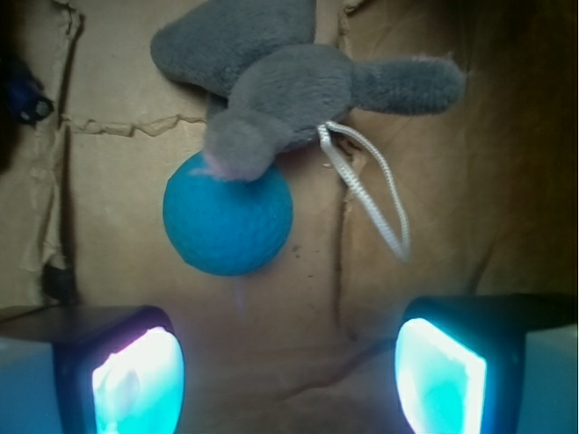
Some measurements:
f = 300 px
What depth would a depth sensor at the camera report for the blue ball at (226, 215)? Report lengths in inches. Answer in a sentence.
In this image, the depth of the blue ball at (226, 215) is roughly 3.2 inches.
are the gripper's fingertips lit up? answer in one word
yes
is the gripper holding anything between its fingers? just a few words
no, it's empty
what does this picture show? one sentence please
a grey plush toy with a white string loop lies against a blue ball on a creased brown surface, with two glowing gripper fingers at the bottom corners.
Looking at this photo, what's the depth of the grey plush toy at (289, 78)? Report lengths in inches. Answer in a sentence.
The grey plush toy at (289, 78) sits 2.9 inches from the camera.
